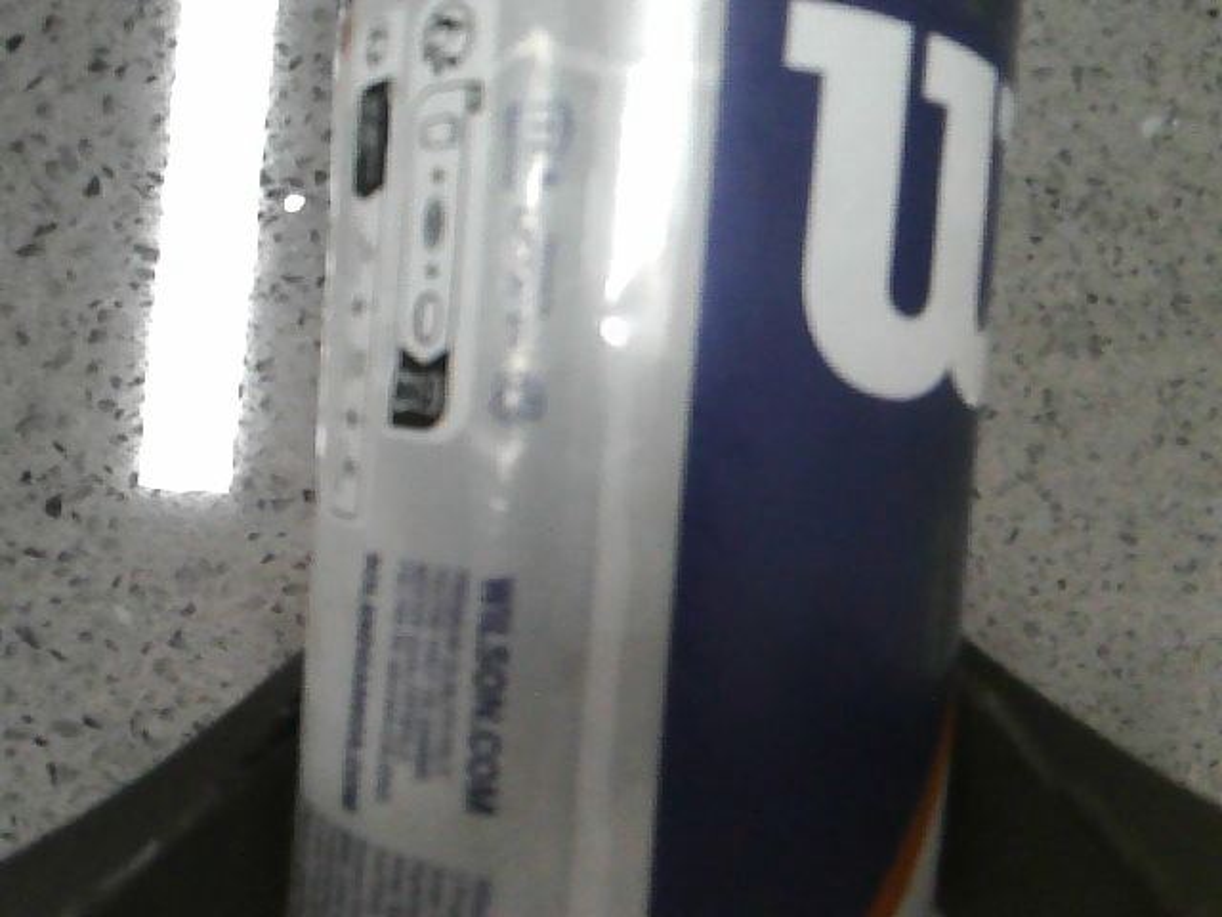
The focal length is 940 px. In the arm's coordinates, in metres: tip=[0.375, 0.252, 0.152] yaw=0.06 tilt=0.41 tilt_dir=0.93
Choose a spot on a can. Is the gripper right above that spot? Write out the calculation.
Can: pixel (655, 342)
Going straight down, the gripper lands at: (629, 694)
Error right in the image ~ -0.009 m, after correcting for the viewing angle (in raw pixels, the point is right of the landing spot)
Error up in the image ~ 0.042 m
Image right, in the arm's axes = (cos(yaw), sin(yaw)) = (cos(0.06), sin(0.06)) = (0.998, 0.060)
Image up, in the arm's axes = (-sin(yaw), cos(yaw)) = (-0.060, 0.998)
Move = error right * image right + error up * image up = -0.009 * (0.998, 0.060) + 0.042 * (-0.060, 0.998) = (-0.012, 0.041) m
New position = tip + move = (0.375, 0.252) + (-0.012, 0.041) = (0.363, 0.293) m
Length of the move = sqrt((-0.012)**2 + 0.041**2) = 0.043 m
Lined up (within 0.02 m)? 0.043 >= 0.02, so no
